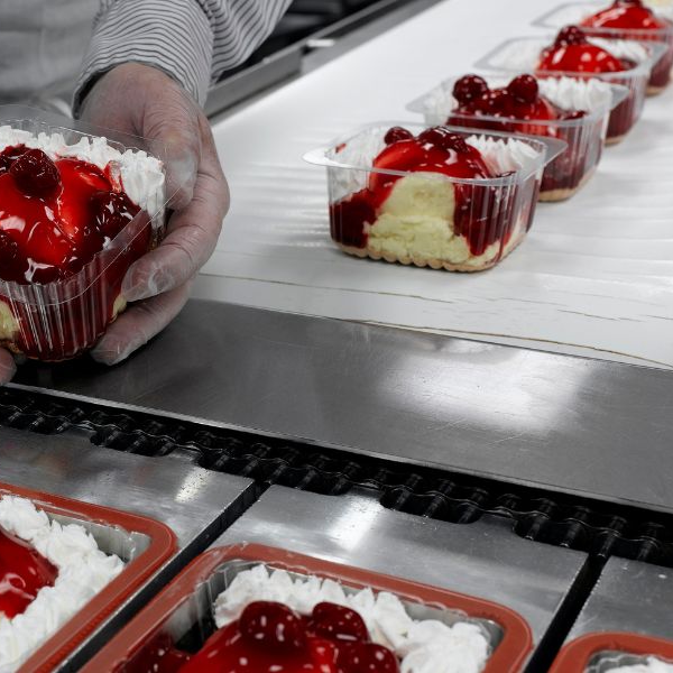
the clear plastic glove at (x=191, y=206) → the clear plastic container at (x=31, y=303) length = 11.7 cm
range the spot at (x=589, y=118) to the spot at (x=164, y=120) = 36.3 cm
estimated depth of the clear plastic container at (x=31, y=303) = 81.4 cm
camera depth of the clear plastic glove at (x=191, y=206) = 89.0 cm
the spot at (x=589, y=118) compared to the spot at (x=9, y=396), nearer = the spot at (x=9, y=396)
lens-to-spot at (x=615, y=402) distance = 78.2 cm
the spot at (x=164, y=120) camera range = 91.7 cm
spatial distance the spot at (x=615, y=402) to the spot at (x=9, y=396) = 28.7 cm
